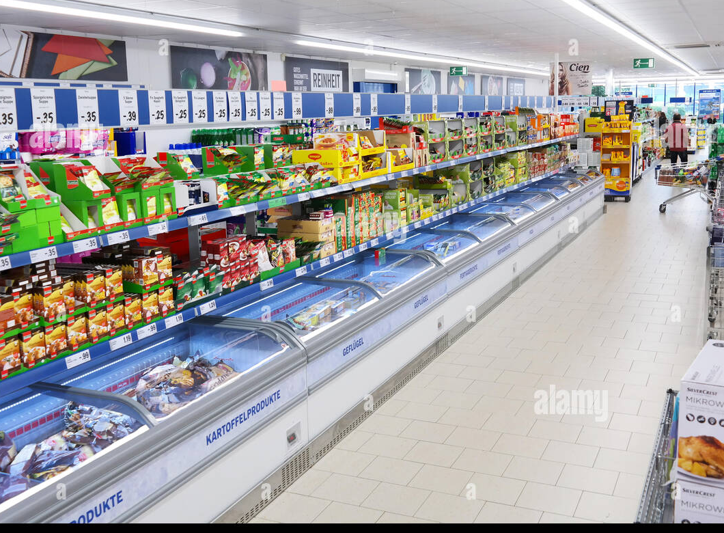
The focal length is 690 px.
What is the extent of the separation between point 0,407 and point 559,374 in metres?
3.98

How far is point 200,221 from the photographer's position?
148 inches

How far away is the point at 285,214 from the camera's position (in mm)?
5791

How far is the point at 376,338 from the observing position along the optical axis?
4.95 metres

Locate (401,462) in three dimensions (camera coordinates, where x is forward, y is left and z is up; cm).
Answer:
(415, -24, -117)

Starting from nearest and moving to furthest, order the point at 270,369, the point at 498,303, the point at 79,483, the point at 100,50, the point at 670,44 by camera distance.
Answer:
the point at 79,483
the point at 270,369
the point at 498,303
the point at 100,50
the point at 670,44

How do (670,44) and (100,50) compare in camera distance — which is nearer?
(100,50)

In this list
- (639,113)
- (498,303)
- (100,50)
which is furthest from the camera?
(639,113)

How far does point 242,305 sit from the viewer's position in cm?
456

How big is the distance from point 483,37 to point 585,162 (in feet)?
10.5

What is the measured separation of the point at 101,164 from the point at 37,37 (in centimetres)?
894

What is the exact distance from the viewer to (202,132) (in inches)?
472

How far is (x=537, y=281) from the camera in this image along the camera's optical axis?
840cm

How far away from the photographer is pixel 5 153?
861cm

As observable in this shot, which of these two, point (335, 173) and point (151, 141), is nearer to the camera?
point (335, 173)

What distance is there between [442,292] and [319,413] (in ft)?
6.97

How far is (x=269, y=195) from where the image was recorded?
432cm

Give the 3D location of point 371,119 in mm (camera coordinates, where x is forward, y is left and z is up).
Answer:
(6837, -92, 1449)

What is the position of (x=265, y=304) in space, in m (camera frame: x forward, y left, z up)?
(4.71, 0.66, -0.26)

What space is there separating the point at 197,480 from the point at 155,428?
0.38 meters

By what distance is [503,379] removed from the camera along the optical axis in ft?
17.7

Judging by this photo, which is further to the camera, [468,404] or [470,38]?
[470,38]

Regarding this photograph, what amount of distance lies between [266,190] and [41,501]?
2241 mm
